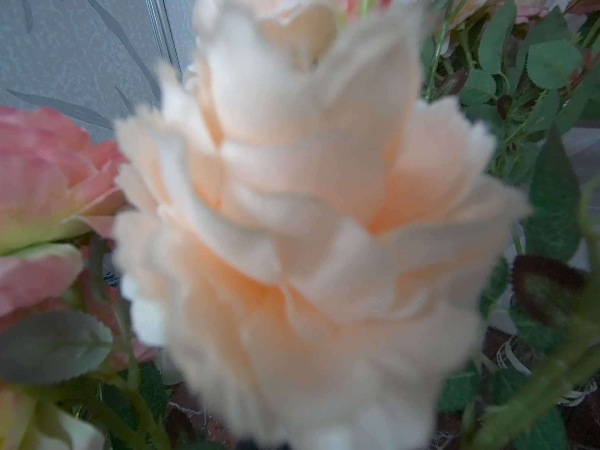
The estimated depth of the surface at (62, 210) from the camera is 6.5 centimeters.
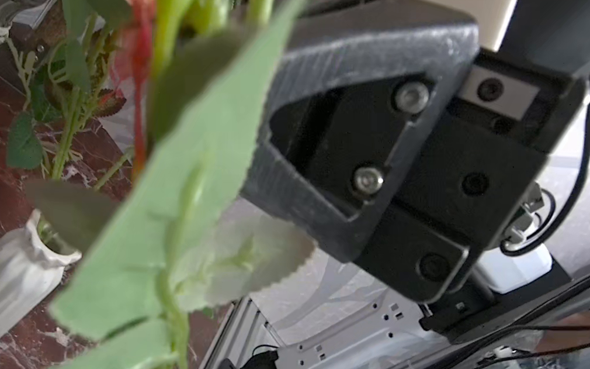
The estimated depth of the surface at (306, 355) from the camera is 52.1 centimeters.
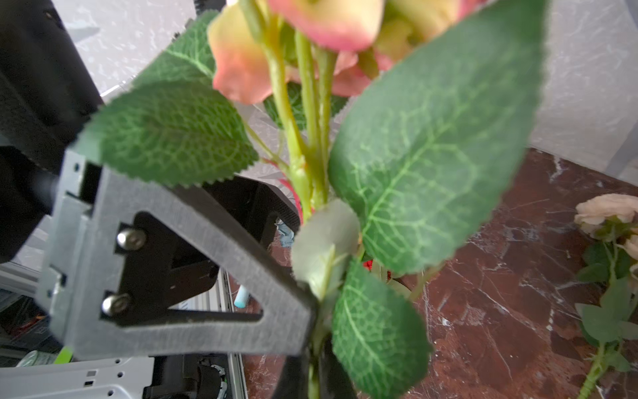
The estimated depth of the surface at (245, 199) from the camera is 14.5 centimeters.
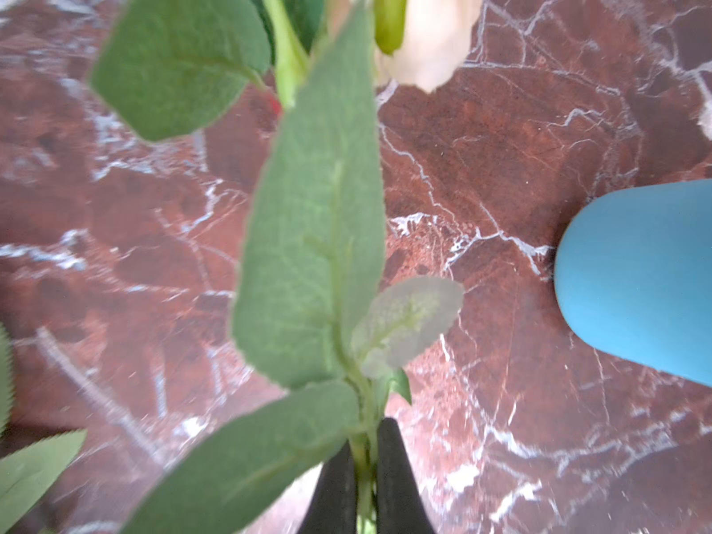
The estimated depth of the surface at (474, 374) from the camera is 19.6 centimeters.
